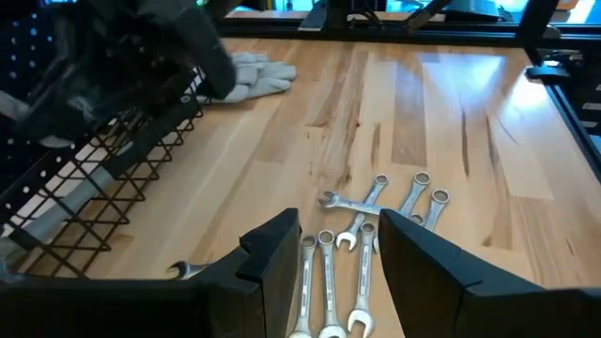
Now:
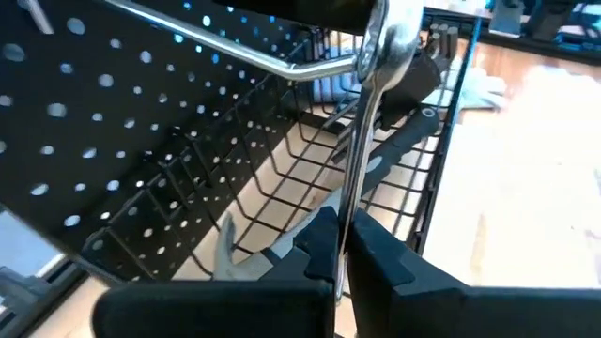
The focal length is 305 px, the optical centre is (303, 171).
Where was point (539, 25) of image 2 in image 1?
[331, 18]
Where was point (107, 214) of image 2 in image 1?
out of view
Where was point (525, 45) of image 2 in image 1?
[329, 35]
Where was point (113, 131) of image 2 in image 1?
out of view
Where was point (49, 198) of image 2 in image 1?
out of view
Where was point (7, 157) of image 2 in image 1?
out of view
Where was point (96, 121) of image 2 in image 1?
out of view
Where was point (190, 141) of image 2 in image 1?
out of view
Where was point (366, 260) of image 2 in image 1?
on the gripper
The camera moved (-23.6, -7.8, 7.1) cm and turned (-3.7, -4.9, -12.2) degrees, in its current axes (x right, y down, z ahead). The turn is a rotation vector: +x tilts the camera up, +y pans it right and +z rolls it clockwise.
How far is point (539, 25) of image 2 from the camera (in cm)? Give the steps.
Match in image 1: (331, 18)
Lens distortion: small
Corrected for the turn = (331, 18) rotated by (3.7, 4.9, 12.2) degrees = (395, 3)
Shift in x = 395 - 539 = -144 px
Pixels from centre = 395 - 303 = 92 px
Depth = (focal length * move right - pixels from centre * move ahead) / shift = (305 * (-23.6) - 92 * 7.1) / (-144) = (-7198 - 653.2) / (-144) = -7851.2 / (-144) = 54.5 cm
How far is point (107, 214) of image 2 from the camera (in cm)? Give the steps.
Match in image 1: out of view, so can't triangulate
Estimated depth ≈ 17.1 cm
